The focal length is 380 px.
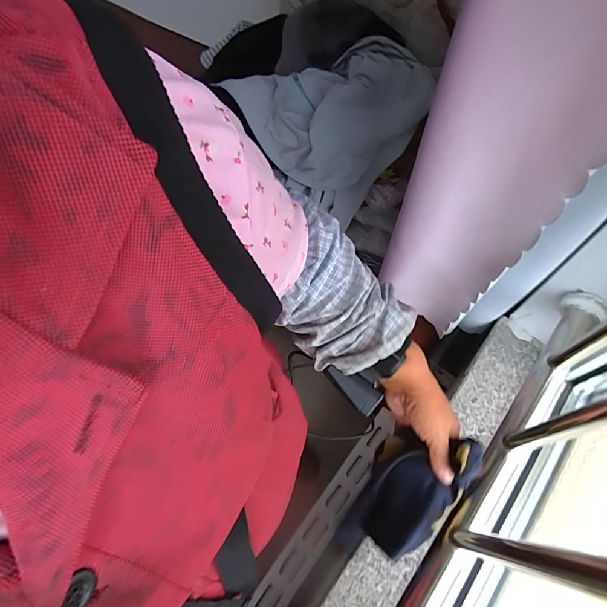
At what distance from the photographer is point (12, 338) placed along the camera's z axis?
0.468 feet

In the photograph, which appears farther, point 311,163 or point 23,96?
point 311,163

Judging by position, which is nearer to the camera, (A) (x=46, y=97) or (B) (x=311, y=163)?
(A) (x=46, y=97)

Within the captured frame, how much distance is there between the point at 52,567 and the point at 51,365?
9.7 centimetres

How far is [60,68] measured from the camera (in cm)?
13.9

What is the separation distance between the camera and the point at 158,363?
19.1 centimetres

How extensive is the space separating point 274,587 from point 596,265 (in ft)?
2.41

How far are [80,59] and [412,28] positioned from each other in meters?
0.88

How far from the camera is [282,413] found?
0.37 meters

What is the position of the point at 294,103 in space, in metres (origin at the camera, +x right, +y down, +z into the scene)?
(-0.018, -0.412, 0.784)

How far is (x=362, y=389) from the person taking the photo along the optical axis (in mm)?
419

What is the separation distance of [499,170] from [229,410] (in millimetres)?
400

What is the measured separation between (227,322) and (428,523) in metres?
0.34

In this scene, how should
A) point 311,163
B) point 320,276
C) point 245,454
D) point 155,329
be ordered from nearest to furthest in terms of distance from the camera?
point 155,329 → point 245,454 → point 320,276 → point 311,163

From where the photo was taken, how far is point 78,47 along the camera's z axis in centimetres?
14.5

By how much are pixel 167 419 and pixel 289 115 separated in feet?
2.47

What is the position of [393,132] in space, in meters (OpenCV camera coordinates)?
(0.170, -0.321, 0.716)

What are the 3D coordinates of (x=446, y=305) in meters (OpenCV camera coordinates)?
(0.234, 0.003, 0.622)

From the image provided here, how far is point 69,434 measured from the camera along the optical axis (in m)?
0.17

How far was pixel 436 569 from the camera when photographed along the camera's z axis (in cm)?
40.3

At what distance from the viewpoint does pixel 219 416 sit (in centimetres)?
21.5

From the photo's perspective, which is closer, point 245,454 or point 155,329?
point 155,329

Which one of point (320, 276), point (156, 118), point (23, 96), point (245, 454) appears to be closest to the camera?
point (23, 96)
